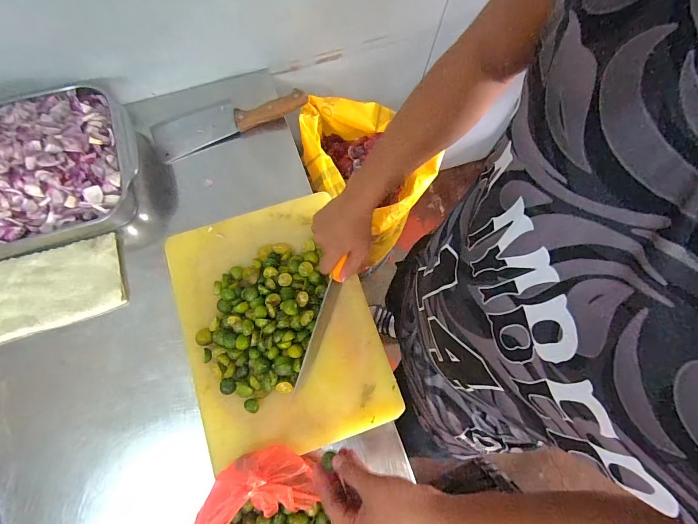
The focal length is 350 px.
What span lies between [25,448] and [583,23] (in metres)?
0.809

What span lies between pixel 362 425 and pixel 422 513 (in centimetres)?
18.1

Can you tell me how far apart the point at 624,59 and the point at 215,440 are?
60.3 centimetres

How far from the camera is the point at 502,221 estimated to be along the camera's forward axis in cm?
23.7

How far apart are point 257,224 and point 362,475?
16.34 inches

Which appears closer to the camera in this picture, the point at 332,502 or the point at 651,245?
the point at 651,245

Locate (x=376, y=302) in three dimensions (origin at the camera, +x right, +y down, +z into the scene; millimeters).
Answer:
(115, 166, 1432)

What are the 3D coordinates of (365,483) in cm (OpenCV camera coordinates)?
(1.9, 25.6, 40.1)

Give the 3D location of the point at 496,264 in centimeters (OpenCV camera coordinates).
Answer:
(10.6, 0.2, 24.8)

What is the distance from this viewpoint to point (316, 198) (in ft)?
2.047

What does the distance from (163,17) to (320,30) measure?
0.936 feet

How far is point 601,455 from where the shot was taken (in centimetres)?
20.5

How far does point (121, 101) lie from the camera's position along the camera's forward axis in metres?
0.681

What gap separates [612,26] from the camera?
159 millimetres

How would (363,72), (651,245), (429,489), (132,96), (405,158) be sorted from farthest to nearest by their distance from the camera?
(363,72) > (132,96) > (405,158) > (429,489) > (651,245)

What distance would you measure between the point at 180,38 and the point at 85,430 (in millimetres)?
655

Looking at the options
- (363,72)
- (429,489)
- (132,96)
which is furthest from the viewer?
(363,72)

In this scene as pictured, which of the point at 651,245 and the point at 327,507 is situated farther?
the point at 327,507

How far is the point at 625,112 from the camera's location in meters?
0.159

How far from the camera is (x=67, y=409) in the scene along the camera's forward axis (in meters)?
0.550

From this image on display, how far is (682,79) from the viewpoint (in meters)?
0.139

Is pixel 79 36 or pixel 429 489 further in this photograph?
pixel 79 36

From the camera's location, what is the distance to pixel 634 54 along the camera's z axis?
0.152 metres
